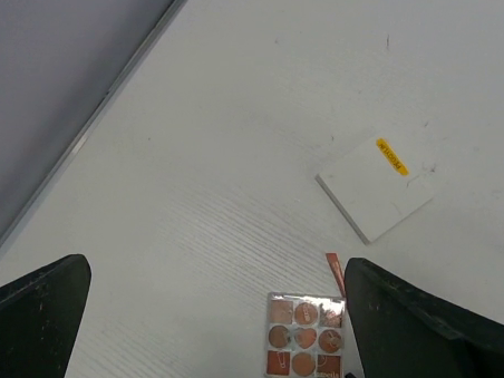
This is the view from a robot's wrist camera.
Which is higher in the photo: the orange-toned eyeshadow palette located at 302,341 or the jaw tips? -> the jaw tips
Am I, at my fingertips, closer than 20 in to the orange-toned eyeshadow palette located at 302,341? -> yes
